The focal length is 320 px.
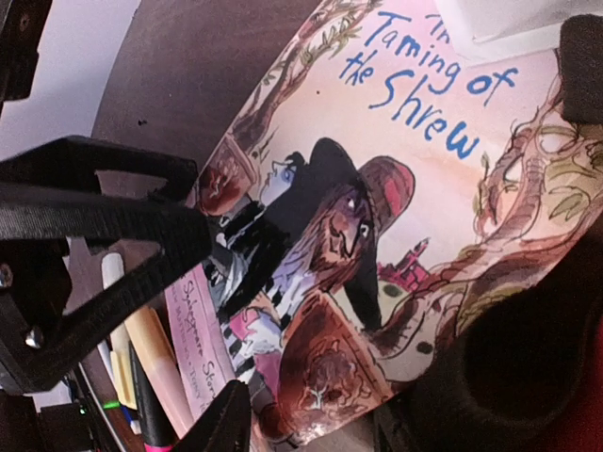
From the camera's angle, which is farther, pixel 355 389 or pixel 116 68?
pixel 116 68

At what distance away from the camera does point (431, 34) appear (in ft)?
0.280

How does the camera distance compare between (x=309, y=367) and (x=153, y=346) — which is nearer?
(x=309, y=367)

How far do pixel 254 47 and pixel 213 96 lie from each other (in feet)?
0.118

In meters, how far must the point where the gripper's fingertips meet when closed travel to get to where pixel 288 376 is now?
0.010

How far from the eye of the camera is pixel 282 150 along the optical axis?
12.0 centimetres

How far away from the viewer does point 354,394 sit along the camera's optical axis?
78 mm

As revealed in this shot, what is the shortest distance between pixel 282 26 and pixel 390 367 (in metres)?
0.151

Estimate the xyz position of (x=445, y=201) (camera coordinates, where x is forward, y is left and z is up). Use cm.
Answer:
(7.3, -3.4, 0.5)

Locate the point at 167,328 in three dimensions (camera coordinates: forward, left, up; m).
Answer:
(0.173, 0.084, -0.063)

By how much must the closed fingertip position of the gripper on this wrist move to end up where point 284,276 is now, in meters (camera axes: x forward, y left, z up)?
(0.012, 0.009, 0.037)

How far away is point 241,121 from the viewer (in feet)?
0.464

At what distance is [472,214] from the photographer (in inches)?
2.68

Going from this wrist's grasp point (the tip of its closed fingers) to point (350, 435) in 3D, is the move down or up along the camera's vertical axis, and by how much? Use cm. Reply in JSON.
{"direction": "down", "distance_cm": 2.0}

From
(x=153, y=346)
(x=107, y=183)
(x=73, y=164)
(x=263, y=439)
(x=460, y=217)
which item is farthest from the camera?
(x=107, y=183)

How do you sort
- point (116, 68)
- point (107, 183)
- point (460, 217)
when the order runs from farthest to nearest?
1. point (116, 68)
2. point (107, 183)
3. point (460, 217)

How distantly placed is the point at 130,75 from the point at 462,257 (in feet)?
1.070

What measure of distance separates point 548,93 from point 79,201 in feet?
0.405

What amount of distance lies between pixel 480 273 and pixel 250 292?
7.9cm

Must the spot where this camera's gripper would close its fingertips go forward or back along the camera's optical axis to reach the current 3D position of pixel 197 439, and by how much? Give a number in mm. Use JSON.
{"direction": "back", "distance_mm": 34}

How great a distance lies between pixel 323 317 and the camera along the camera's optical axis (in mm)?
89

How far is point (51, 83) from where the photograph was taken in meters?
0.294

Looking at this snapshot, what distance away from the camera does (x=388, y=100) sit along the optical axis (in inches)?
3.57

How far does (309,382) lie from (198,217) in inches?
2.31

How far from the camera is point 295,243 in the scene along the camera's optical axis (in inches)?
4.09

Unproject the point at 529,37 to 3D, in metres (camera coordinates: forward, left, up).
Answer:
(0.064, -0.062, 0.052)

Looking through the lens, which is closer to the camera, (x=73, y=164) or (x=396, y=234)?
(x=396, y=234)
